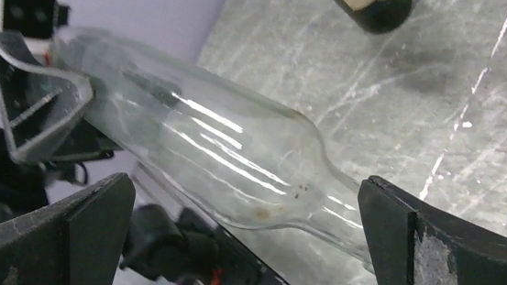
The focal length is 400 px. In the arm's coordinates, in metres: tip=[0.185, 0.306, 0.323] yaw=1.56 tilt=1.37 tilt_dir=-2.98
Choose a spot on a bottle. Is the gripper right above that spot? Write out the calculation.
Bottle: pixel (204, 138)
Spot straight below the gripper: (324, 213)
Offset right in the picture ~ -0.044 m
Offset up in the picture ~ 0.039 m
Picture right, in the arm's axes = (cos(yaw), sin(yaw)) = (cos(1.56), sin(1.56)) = (0.011, 1.000)
Picture up, in the arm's axes = (-sin(yaw), cos(yaw)) = (-1.000, 0.011)
Move = offset right * picture right + offset up * picture up = -0.044 * (0.011, 1.000) + 0.039 * (-1.000, 0.011) = (-0.039, -0.044) m
Goal = tip + move = (0.185, 0.306) + (-0.039, -0.044) = (0.146, 0.262) m
Length of the move = sqrt((-0.039)**2 + (-0.044)**2) = 0.059 m
Lined up (within 0.02 m)? 0.059 >= 0.02, so no
